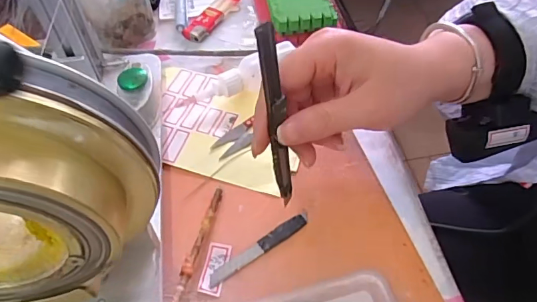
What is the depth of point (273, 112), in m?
0.259
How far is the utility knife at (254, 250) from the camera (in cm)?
30.5
